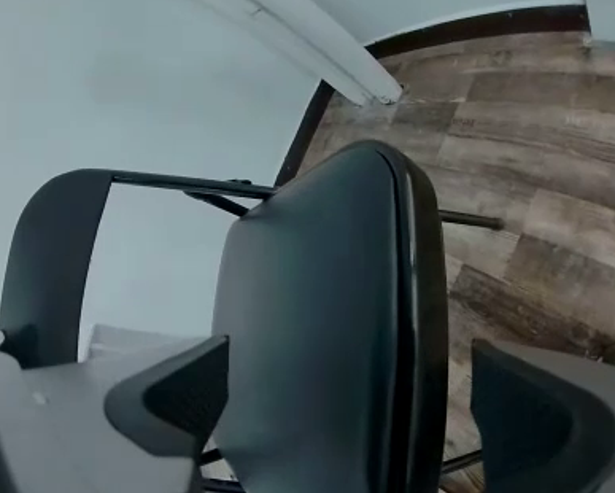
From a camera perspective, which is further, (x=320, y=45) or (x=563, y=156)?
(x=320, y=45)

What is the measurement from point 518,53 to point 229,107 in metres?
1.036

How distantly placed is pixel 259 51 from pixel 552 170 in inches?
44.22

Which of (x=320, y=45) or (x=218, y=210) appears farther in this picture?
(x=218, y=210)

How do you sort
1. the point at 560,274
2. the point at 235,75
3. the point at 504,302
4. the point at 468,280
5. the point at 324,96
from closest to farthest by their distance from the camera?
the point at 560,274
the point at 504,302
the point at 468,280
the point at 235,75
the point at 324,96

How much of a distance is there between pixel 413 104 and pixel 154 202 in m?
1.058

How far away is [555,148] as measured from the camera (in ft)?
1.002

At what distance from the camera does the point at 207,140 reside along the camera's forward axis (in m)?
0.933

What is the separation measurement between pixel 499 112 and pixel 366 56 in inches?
16.49

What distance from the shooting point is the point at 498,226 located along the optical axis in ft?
1.299

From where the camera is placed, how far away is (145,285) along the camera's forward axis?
1.049 metres

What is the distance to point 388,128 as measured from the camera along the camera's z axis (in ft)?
2.313

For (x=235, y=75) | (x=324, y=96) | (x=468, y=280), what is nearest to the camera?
(x=468, y=280)

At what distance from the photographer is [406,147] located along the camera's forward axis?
2.072ft

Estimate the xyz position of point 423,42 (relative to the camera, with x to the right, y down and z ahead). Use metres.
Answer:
(0.375, -0.700, 0.591)

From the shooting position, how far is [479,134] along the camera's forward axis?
1.473 ft

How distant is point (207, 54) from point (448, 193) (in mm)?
1027

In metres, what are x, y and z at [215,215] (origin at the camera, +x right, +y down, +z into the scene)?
(-0.423, -0.136, 1.080)

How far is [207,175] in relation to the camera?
0.996m

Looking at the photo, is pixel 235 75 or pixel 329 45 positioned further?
pixel 235 75

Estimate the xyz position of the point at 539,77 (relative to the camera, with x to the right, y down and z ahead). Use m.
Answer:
(0.530, -0.393, 0.321)

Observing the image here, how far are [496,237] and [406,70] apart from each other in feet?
2.228

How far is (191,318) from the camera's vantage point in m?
1.218
